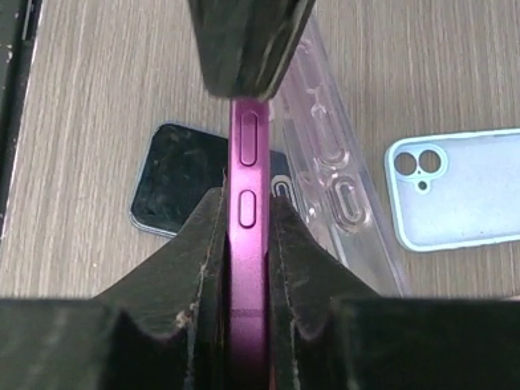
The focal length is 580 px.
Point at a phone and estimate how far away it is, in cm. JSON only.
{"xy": [187, 151], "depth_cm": 36.7}
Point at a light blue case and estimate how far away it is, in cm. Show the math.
Pixel: (511, 187)
Edge pixels: (487, 132), (501, 241)
Span in the image = sqrt((501 - 487)^2 + (241 - 132)^2) = 110 px
True span: about 7.6 cm
Depth = focal length * true span / span in the image = 580 * 7.6 / 110 = 40.1 cm
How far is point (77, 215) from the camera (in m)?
0.357
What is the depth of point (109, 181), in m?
0.365
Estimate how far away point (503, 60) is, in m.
0.425
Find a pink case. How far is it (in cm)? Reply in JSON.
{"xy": [250, 151], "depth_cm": 11.0}
